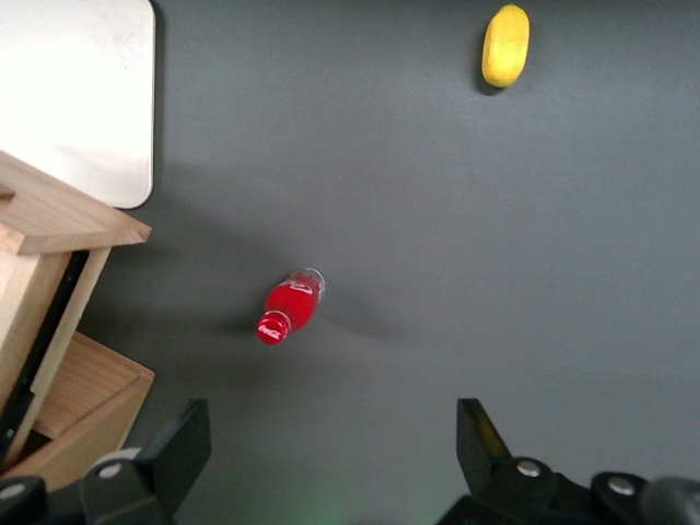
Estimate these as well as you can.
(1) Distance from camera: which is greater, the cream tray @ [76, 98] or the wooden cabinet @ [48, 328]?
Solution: cream tray
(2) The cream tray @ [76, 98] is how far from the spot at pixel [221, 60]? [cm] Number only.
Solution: 20.0
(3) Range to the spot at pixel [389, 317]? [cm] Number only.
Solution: 57.9
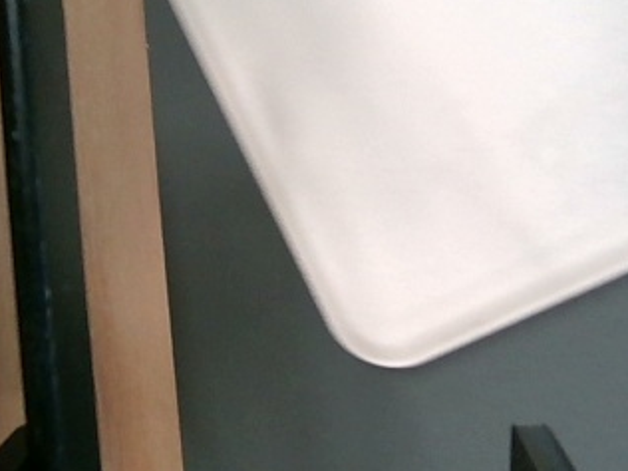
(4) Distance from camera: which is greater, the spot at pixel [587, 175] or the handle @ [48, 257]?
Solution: spot at pixel [587, 175]
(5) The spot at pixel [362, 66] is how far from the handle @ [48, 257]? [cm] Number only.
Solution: 28.2
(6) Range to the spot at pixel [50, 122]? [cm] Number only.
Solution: 13.7
